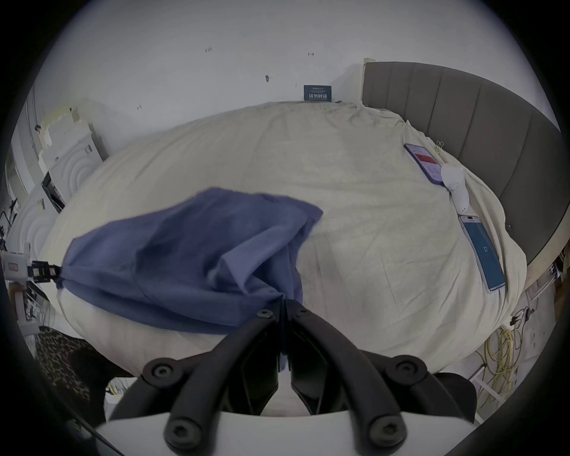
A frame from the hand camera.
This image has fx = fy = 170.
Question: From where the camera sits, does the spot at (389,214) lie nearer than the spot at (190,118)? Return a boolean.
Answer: true

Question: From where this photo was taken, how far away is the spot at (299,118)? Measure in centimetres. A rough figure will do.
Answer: 51 centimeters

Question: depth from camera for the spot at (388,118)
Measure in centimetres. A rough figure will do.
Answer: 48 centimeters

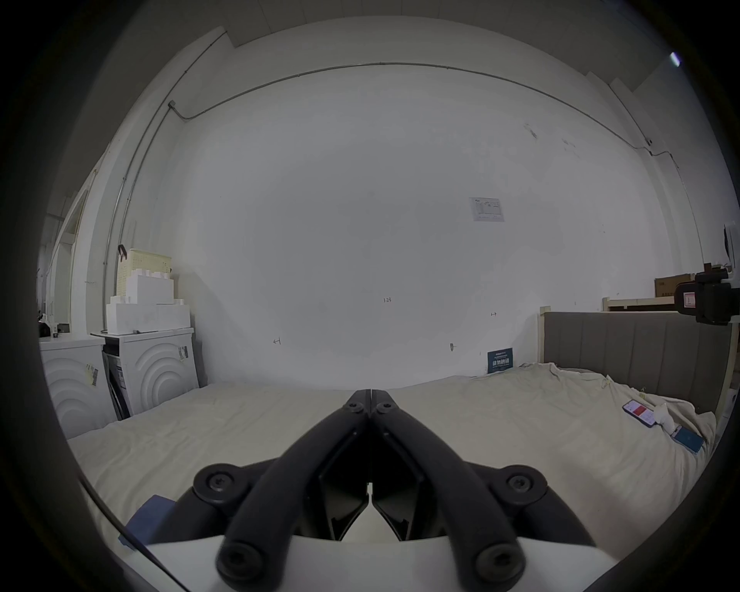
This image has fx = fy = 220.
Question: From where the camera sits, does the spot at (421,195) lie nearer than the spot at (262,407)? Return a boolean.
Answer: false

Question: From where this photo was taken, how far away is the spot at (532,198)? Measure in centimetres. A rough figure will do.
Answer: 114 centimeters

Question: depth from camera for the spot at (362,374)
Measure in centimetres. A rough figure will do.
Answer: 113 centimeters

